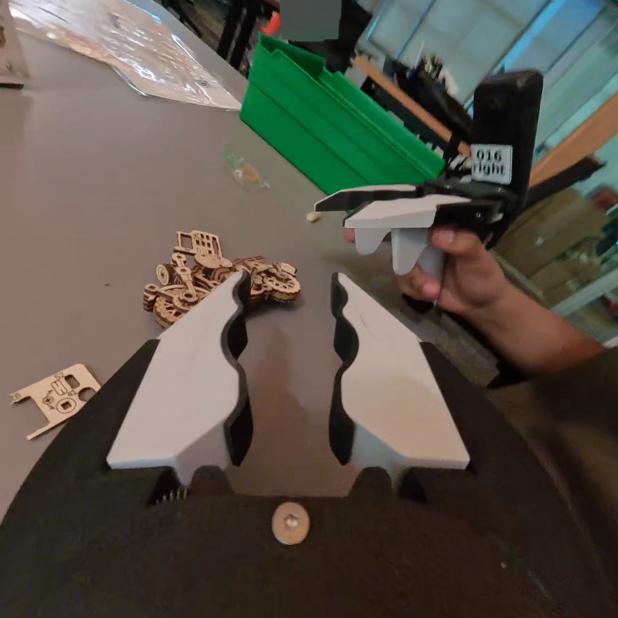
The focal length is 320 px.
Find the depth of the point at (246, 284). Roughly is fine. Answer: 5 in from the camera.
Which is closer to where the photo was taken from, the point at (450, 355) or the point at (513, 289)? Answer: Looks like the point at (513, 289).
Are the camera and the point at (506, 337) separated by more than 5 in? Yes or no? Answer: Yes.
Is it the case that the point at (104, 50) lies farther from the camera than the point at (152, 403)? Yes or no? Answer: Yes.
